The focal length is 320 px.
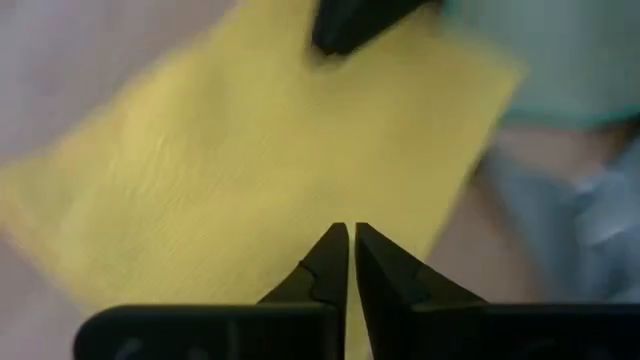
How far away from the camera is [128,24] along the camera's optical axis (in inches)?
6.97

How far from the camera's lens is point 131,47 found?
0.562 feet

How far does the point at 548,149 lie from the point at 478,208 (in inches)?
2.65

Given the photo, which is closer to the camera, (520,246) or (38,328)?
(38,328)

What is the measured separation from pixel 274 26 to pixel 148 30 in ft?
0.228

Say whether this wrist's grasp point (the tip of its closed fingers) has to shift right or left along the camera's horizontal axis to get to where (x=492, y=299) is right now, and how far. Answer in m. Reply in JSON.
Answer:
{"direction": "right", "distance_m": 0.068}

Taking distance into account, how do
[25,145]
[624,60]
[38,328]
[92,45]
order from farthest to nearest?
1. [624,60]
2. [92,45]
3. [25,145]
4. [38,328]

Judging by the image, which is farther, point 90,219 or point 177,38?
point 177,38

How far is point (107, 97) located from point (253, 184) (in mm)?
86

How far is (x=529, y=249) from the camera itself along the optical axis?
157 millimetres

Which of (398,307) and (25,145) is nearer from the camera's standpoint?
(398,307)

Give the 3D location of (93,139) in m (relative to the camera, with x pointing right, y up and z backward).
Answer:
(-0.104, 0.020, -0.145)

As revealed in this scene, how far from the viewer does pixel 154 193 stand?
5.48 inches

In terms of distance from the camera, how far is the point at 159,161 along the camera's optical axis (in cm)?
14.4

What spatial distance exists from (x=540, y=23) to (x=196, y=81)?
223mm

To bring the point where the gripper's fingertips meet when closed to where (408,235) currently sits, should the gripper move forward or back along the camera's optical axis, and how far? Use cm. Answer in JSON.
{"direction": "forward", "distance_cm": 4.1}

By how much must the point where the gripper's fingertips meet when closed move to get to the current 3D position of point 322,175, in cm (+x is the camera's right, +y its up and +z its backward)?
(-1.0, 2.3, -4.6)

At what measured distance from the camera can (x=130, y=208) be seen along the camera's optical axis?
0.445 feet

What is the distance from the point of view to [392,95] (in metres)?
0.177

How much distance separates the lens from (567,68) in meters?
0.208

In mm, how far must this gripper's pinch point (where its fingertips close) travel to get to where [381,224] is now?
44

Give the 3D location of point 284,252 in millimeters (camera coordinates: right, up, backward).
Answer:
(-16, -30, -139)

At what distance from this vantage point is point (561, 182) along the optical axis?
180 millimetres

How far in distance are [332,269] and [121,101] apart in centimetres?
14.2

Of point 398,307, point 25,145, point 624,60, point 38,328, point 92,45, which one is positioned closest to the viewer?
point 398,307

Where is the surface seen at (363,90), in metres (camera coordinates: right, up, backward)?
(0.022, 0.050, -0.176)
